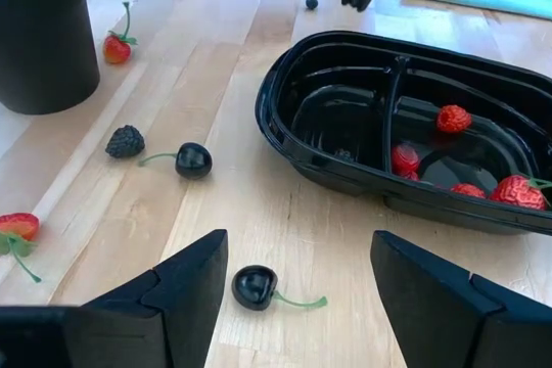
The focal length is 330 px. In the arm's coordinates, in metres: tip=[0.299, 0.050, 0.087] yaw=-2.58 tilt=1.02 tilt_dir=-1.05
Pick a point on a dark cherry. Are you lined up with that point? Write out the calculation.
Dark cherry: pixel (254, 286)
Going straight down, the gripper lands at: (279, 328)
Offset right in the image ≈ -0.015 m
Offset up in the image ≈ 0.016 m
Image right, in the arm's axes = (cos(yaw), sin(yaw)) = (cos(-2.58), sin(-2.58)) = (-0.846, -0.533)
Image up, in the arm's axes = (-sin(yaw), cos(yaw)) = (0.533, -0.846)
Move = offset right · image right + offset up · image up = -0.015 · (-0.846, -0.533) + 0.016 · (0.533, -0.846) = (0.021, -0.006) m
New position = tip + move = (0.299, 0.050) + (0.021, -0.006) = (0.320, 0.044) m
Distance to move = √(0.021² + (-0.006)²) = 0.022 m
Lined up (within 0.02 m)? 0.022 ≥ 0.02, so no
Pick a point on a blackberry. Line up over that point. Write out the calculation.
Blackberry: pixel (127, 141)
Going straight down, the gripper lands at: (279, 328)
Offset right in the image ≈ -0.110 m
Offset up in the image ≈ 0.121 m
Image right, in the arm's axes = (cos(yaw), sin(yaw)) = (cos(-2.58), sin(-2.58)) = (-0.846, -0.533)
Image up, in the arm's axes = (-sin(yaw), cos(yaw)) = (0.533, -0.846)
Move = offset right · image right + offset up · image up = -0.110 · (-0.846, -0.533) + 0.121 · (0.533, -0.846) = (0.158, -0.044) m
New position = tip + move = (0.299, 0.050) + (0.158, -0.044) = (0.457, 0.006) m
Distance to move = √(0.158² + (-0.044)²) = 0.164 m
Lined up before the move (within 0.02 m)? 0.164 ≥ 0.02, so no
